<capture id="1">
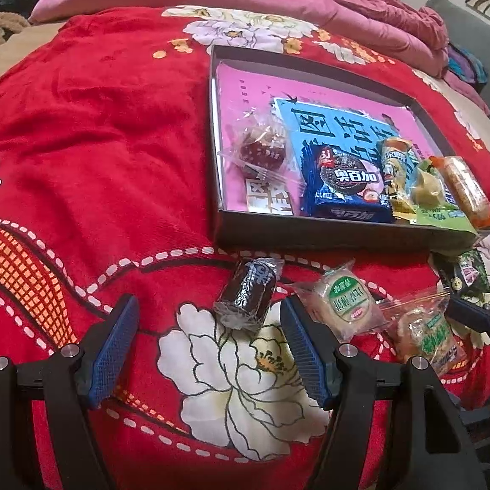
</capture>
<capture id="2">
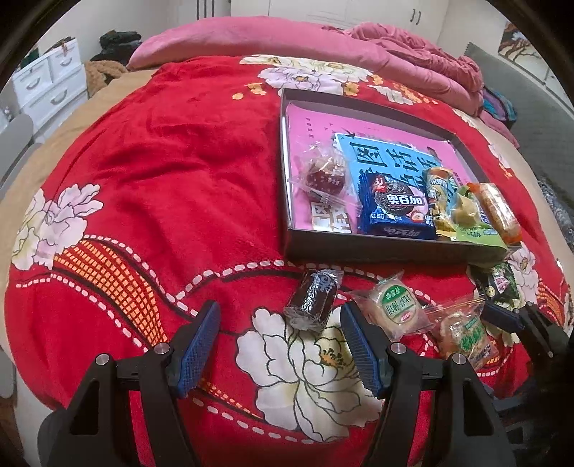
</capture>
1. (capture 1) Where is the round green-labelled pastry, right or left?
right
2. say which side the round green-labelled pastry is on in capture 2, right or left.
right
